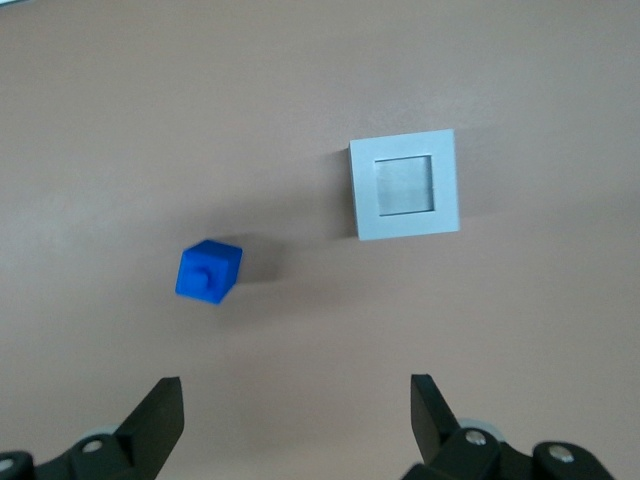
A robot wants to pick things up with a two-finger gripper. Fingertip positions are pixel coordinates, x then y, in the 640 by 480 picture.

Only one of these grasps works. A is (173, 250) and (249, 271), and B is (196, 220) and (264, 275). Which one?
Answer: A

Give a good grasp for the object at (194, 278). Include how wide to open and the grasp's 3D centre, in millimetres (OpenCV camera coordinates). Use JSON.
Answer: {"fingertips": [[177, 265], [240, 280]], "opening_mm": 67, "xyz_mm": [-118, 33, 393]}

